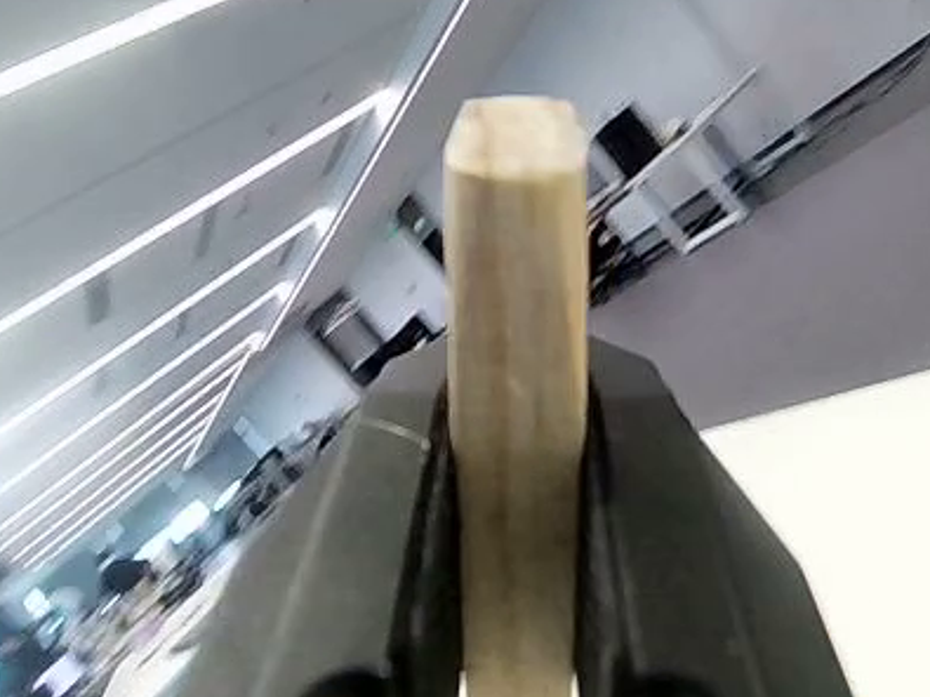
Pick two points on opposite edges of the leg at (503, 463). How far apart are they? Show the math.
Physical size ~ 1.2 cm
Opposite edges: (455, 463), (580, 463)
Size in the image = 580 - 455 = 125 px
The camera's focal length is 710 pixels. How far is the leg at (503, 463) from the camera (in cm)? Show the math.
Depth = focal length * physical size / size in the image = 710 * 1.2 / 125 = 6.8 cm
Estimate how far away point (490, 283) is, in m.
0.062
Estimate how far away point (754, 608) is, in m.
0.055
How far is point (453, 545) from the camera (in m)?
0.067
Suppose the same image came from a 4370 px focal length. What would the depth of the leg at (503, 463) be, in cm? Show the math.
Depth = focal length * physical size / size in the image = 4370 * 1.2 / 125 = 42.0 cm
